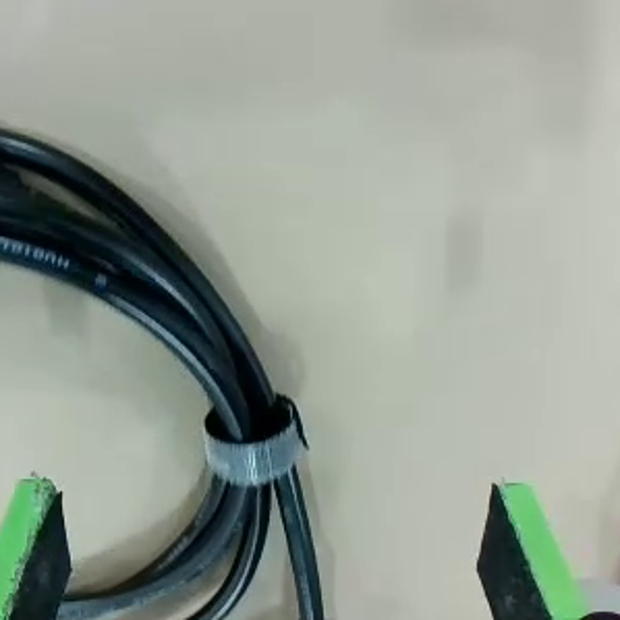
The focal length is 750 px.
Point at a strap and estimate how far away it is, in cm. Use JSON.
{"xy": [251, 457], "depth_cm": 16.5}
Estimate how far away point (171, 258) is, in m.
0.16
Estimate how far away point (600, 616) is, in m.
0.10
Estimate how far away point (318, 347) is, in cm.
18.0
